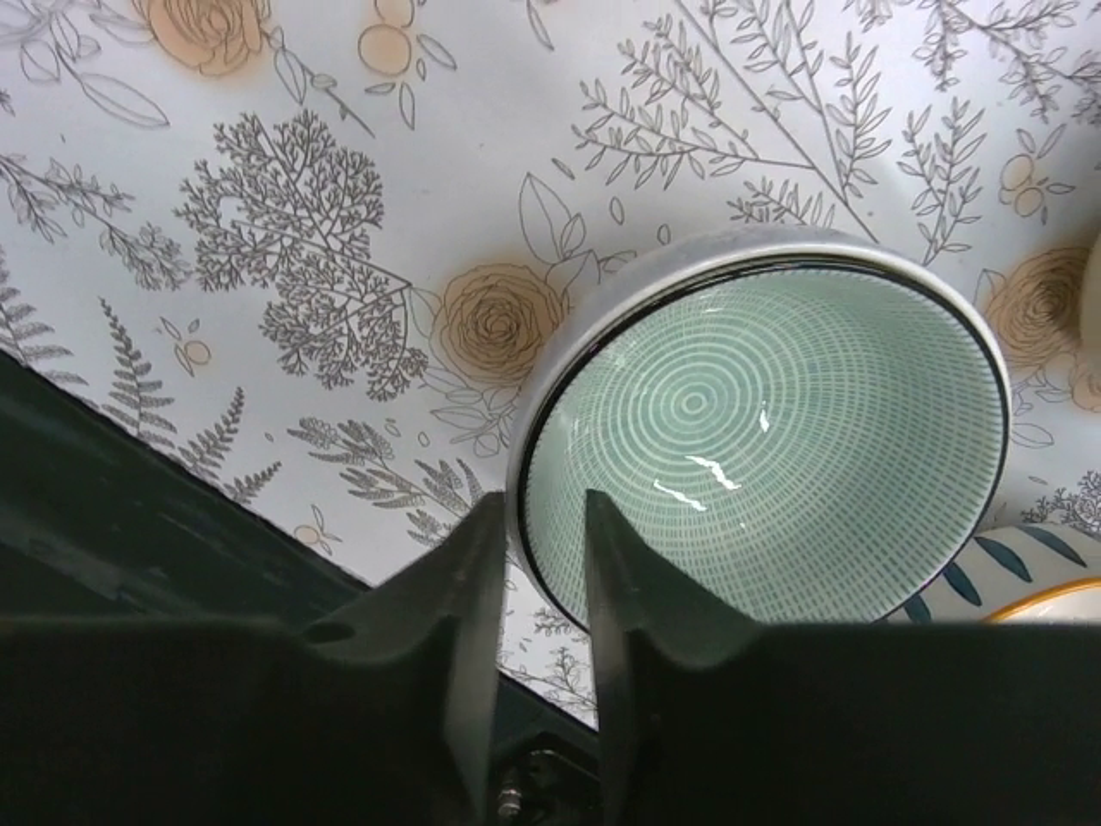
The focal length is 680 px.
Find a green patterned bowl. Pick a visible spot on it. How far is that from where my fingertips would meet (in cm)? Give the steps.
Where the fingertips would meet: at (544, 507), depth ~ 14.9 cm
Green patterned bowl: at (781, 396), depth ~ 19.3 cm
Forward = object depth - fingertip depth = 19.3 - 14.9 = 4.4 cm
Right of the fingertips ~ 6.7 cm
Down from the fingertips ~ -2.6 cm
Distance = sqrt(forward**2 + right**2 + down**2) = sqrt(4.4**2 + 6.7**2 + (-2.6)**2) = 8.4 cm
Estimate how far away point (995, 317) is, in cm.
21.1
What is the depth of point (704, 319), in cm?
17.5
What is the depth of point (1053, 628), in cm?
3.5
